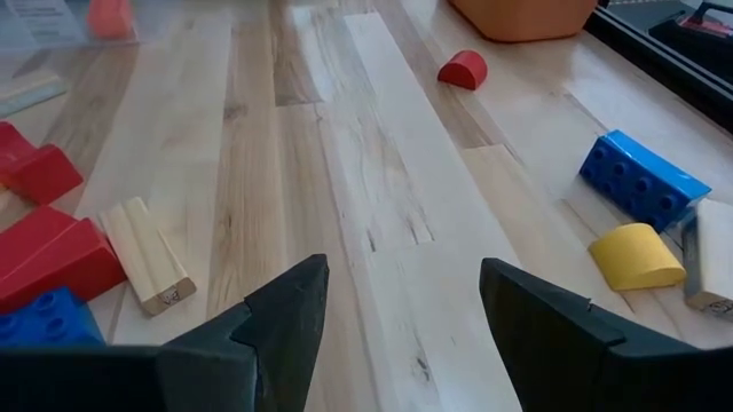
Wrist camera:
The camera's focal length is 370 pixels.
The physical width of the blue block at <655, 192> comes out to 3.8 cm.
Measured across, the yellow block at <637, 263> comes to 3.5 cm.
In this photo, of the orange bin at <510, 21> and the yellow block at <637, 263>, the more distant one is the orange bin.
